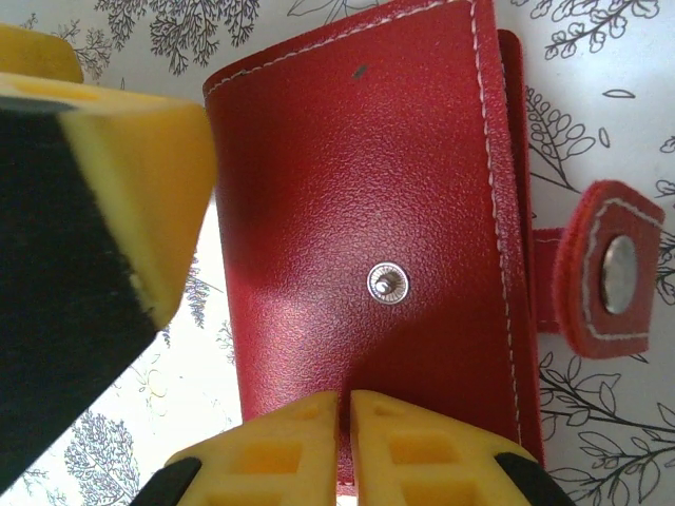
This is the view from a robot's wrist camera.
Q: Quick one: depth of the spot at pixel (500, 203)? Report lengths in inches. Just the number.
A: 2.8
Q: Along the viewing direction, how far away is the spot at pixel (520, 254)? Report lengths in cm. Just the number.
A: 7.1
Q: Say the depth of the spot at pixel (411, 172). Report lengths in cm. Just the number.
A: 7.6
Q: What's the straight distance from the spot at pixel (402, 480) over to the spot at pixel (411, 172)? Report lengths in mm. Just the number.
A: 51
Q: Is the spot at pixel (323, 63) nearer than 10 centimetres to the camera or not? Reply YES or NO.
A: YES
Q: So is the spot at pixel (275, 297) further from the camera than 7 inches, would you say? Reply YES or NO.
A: NO
